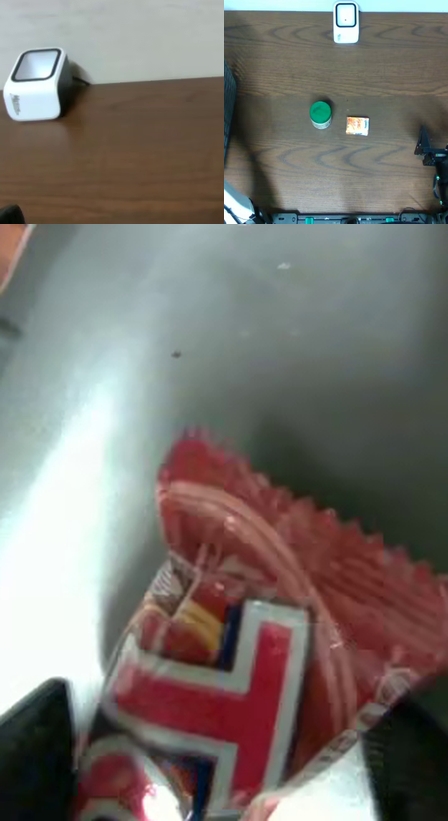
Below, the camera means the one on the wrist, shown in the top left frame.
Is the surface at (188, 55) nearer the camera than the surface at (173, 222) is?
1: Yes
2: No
2

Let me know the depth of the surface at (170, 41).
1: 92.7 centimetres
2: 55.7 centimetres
2

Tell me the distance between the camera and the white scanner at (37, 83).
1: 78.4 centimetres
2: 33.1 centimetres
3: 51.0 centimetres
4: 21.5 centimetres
3

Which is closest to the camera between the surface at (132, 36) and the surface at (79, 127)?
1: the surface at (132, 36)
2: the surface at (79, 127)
2

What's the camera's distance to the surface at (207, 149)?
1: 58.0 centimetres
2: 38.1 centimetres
2

